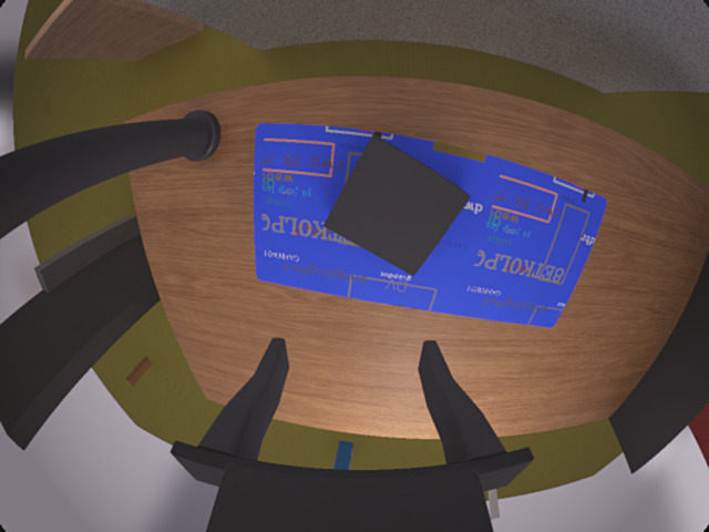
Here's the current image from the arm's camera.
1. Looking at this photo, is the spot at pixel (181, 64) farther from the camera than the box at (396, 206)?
yes
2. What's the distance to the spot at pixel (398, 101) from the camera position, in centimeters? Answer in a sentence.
The distance from the camera to the spot at pixel (398, 101) is 33.3 cm.
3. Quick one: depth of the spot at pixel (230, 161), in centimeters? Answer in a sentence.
From the viewpoint of this photo, the spot at pixel (230, 161) is 40.3 cm away.
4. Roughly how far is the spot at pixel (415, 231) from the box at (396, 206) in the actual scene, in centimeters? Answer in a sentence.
The actual distance between the spot at pixel (415, 231) and the box at (396, 206) is close to 4.4 cm.
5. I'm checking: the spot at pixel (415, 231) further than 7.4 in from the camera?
yes
